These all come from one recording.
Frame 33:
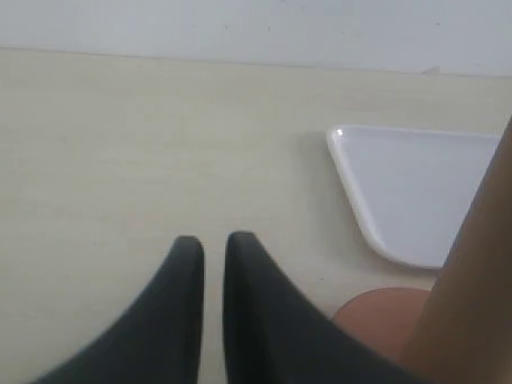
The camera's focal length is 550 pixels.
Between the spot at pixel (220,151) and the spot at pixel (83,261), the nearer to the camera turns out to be the spot at pixel (83,261).
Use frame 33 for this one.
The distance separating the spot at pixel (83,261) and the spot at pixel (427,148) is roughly 354 mm.
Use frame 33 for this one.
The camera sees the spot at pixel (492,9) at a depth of 691 mm.
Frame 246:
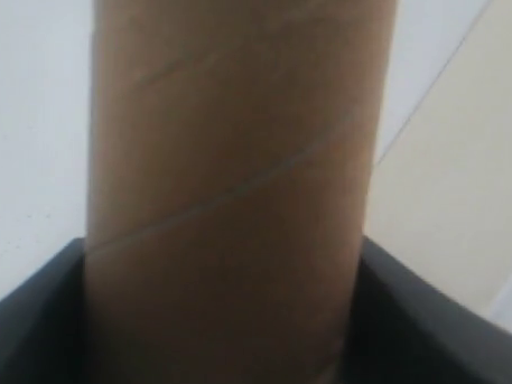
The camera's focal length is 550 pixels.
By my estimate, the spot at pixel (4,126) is 363 mm from the camera.
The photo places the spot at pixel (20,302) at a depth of 90 mm.
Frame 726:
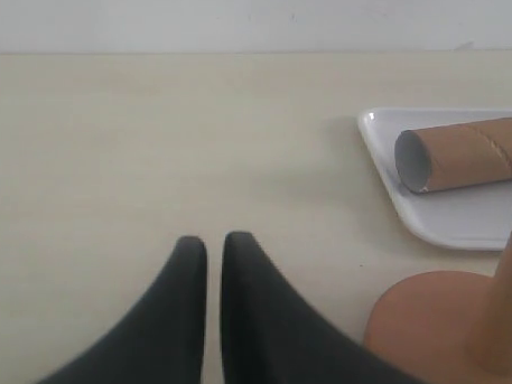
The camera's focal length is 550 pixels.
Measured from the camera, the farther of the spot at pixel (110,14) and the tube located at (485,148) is the spot at pixel (110,14).
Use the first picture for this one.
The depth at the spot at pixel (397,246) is 432 mm.
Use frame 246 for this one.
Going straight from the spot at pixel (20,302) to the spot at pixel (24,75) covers 305 mm.
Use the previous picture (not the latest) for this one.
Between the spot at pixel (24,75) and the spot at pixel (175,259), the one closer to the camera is the spot at pixel (175,259).
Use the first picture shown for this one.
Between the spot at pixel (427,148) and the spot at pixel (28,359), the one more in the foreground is the spot at pixel (28,359).
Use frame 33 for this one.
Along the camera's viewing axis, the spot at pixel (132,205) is 434 mm out.
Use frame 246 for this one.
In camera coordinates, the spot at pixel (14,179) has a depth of 382 mm.
